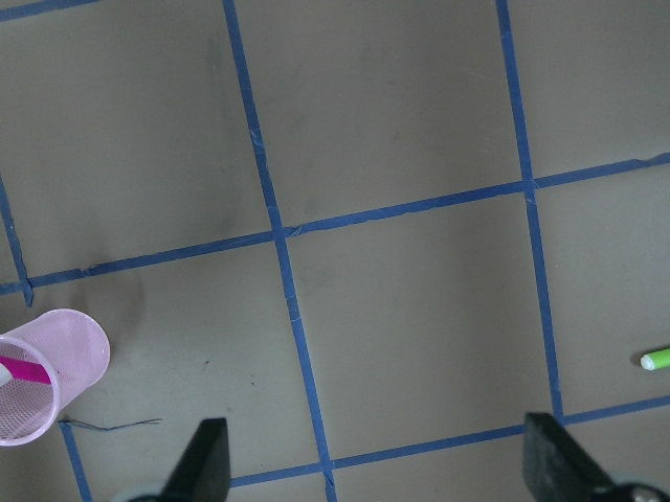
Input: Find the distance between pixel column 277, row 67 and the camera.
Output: Close to 0.435 metres.
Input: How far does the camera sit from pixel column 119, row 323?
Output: Somewhere near 0.465 metres.
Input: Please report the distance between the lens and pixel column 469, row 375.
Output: Depth: 0.479 metres.
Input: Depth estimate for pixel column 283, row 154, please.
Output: Its depth is about 0.445 metres.
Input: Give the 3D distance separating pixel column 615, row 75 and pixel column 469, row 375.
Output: Straight line: 0.313 metres.
